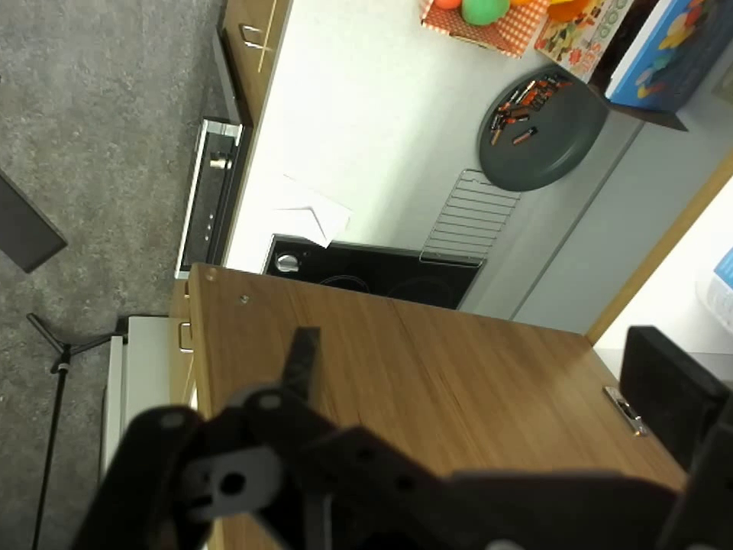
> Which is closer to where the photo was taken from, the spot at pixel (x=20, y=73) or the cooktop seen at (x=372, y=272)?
the cooktop seen at (x=372, y=272)
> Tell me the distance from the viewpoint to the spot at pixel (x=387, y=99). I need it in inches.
38.0 in
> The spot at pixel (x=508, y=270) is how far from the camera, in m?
1.309 m
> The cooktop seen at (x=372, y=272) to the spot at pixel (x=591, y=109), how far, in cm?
54.2 cm
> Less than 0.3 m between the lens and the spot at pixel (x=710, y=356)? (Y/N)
N
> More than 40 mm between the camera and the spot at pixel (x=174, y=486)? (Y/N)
Y
